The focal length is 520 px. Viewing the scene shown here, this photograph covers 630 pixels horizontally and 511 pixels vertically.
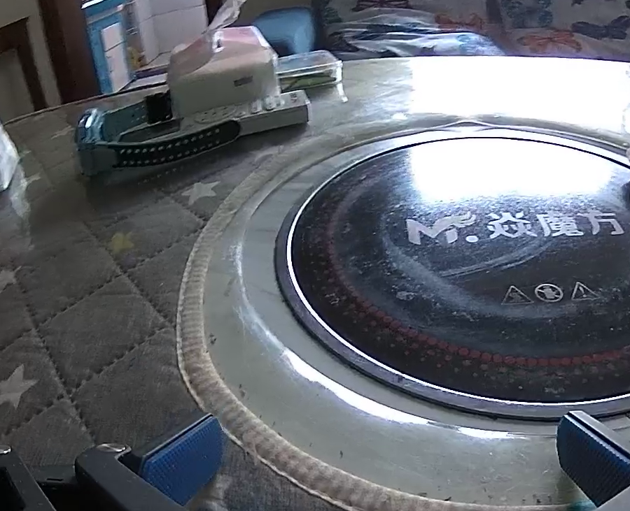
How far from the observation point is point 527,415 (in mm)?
152

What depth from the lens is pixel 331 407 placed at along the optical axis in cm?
16.6

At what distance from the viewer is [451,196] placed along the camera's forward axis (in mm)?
274

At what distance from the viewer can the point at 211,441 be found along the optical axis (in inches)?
5.16

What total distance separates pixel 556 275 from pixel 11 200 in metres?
0.38

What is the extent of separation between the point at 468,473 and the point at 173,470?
0.08 m

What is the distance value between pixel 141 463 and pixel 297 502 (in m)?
0.06

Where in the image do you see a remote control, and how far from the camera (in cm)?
[248, 119], 36.5 cm

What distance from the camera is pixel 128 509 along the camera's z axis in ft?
0.25

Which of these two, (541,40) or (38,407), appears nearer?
(38,407)

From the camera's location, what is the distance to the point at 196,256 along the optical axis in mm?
252

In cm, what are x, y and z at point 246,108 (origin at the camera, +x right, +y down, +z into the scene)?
(-5.4, -11.2, 38.2)

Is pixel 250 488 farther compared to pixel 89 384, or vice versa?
pixel 89 384

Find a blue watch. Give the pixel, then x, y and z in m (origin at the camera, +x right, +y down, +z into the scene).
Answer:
(157, 140), at (-0.110, -0.080, 0.342)

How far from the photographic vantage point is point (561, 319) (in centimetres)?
18.6

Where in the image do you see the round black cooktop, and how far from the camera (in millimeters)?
[479,277], 214 millimeters

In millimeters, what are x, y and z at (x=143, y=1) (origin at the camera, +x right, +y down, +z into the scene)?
(-1473, -2102, 3758)

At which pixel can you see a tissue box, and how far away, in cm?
(223, 70), 38.4 cm

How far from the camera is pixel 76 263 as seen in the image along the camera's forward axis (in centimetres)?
26.4

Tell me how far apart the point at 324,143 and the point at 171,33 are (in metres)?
4.22

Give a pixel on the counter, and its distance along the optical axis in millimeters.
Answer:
(59,305), 234 millimeters

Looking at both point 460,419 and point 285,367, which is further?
point 285,367
